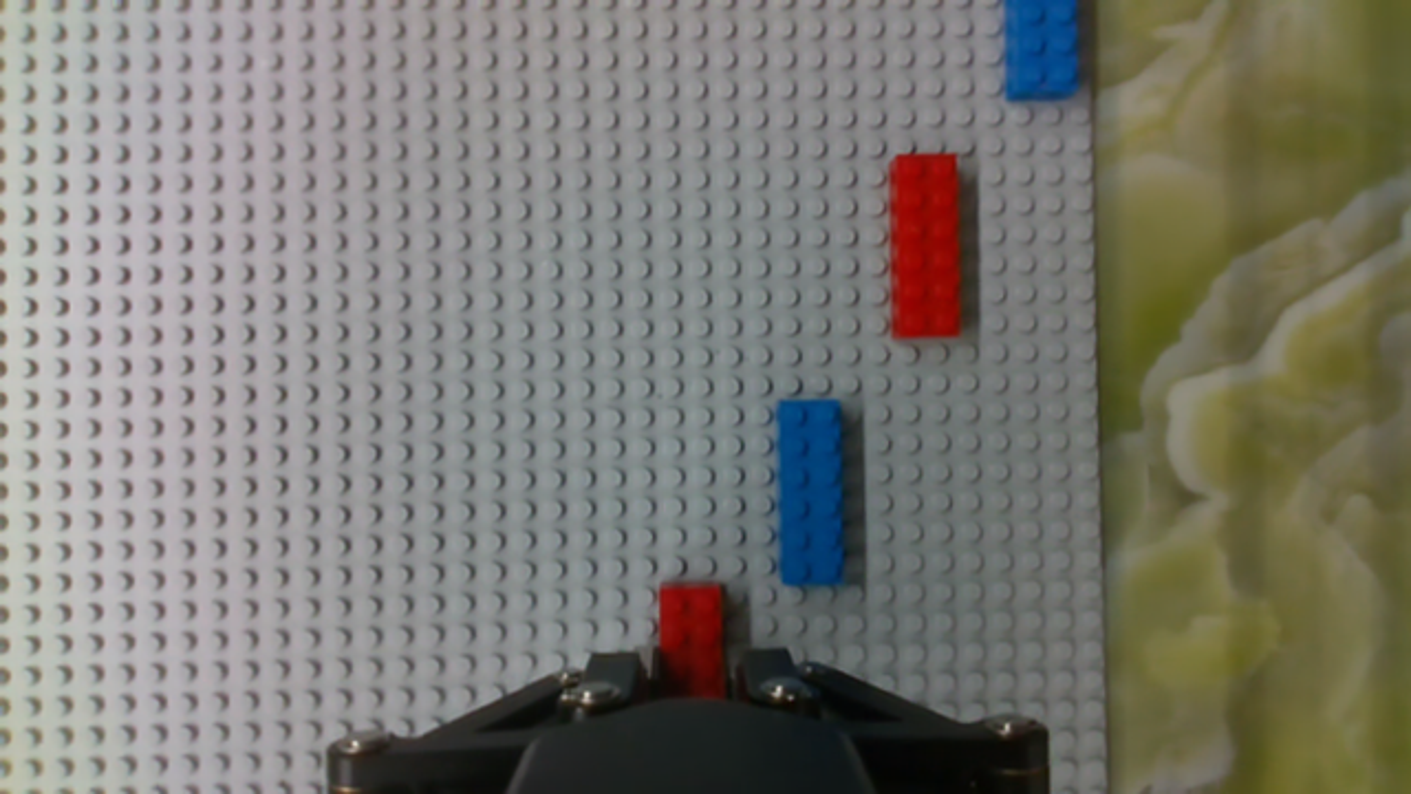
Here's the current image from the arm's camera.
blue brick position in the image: (814,490)
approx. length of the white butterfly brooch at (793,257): No white butterfly brooch visible
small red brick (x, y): (688,629)
